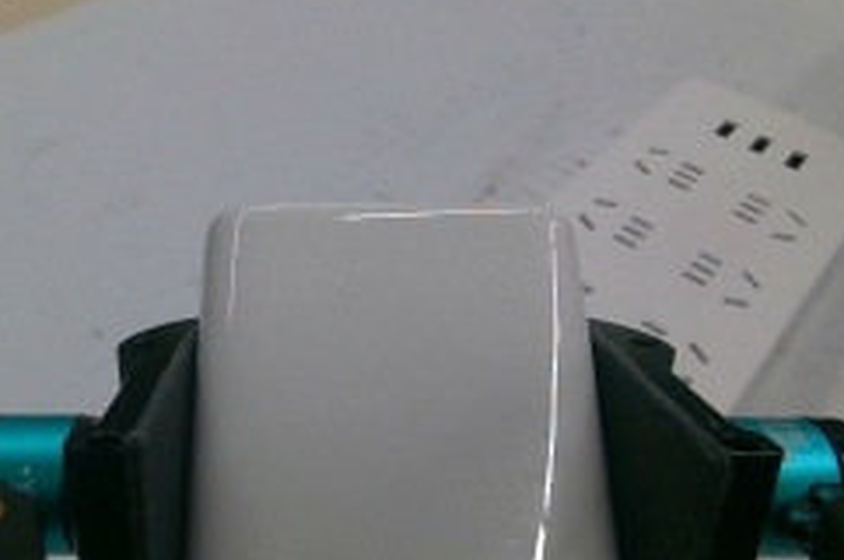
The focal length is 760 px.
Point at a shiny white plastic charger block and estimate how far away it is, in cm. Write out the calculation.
Position in the image: (404, 477)
Opposite edges: (197, 409), (596, 418)
Span in pixels = √((596 − 197)² + (418 − 409)²) = 399 px
Actual span ≈ 5.0 cm
Distance = focal length × actual span ÷ span in pixels = 760 × 5.0 ÷ 399 = 9.5 cm
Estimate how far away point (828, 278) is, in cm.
29.5
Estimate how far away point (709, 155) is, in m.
0.29
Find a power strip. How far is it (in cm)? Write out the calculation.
Position in the image: (712, 208)
Opposite edges: (607, 154), (808, 288)
Span in pixels = √((808 − 607)² + (288 − 154)²) = 242 px
Actual span ≈ 8.4 cm
Distance = focal length × actual span ÷ span in pixels = 760 × 8.4 ÷ 242 = 26.4 cm
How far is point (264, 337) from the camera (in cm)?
9.9
